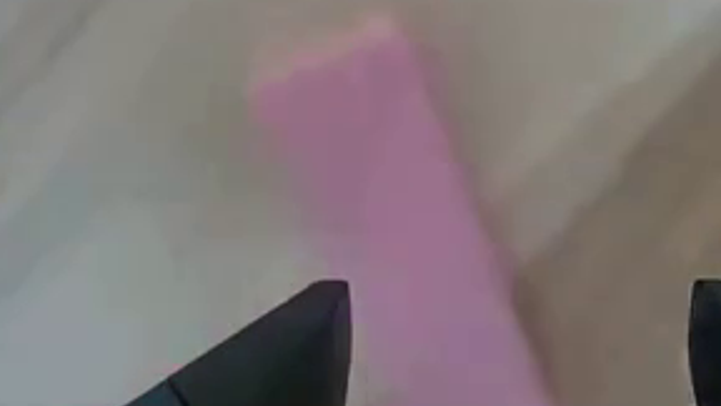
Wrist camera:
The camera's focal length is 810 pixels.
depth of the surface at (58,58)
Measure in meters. 0.132 m
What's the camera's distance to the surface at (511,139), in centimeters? 12.8 cm
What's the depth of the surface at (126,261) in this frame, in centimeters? 14.3 cm
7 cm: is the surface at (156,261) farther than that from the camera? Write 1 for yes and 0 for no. 1
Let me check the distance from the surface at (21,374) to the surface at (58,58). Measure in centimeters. 5.9 cm
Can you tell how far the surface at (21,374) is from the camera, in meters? 0.154 m
